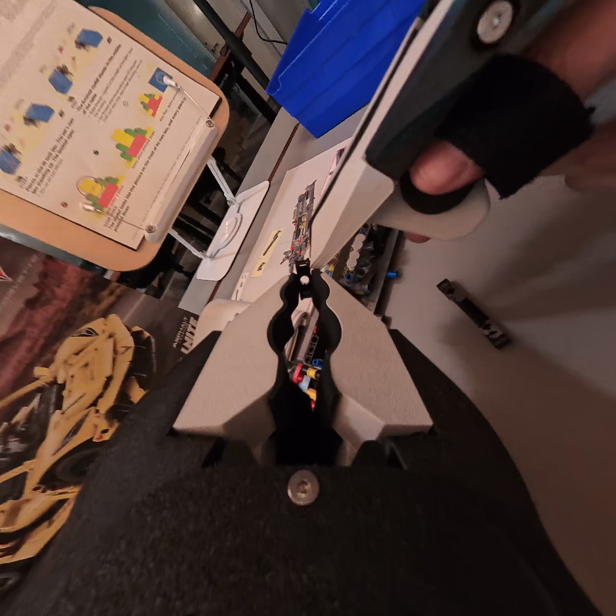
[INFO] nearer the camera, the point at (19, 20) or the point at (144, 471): point at (144, 471)
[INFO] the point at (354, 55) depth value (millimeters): 313
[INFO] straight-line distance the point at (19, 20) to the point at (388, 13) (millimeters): 482
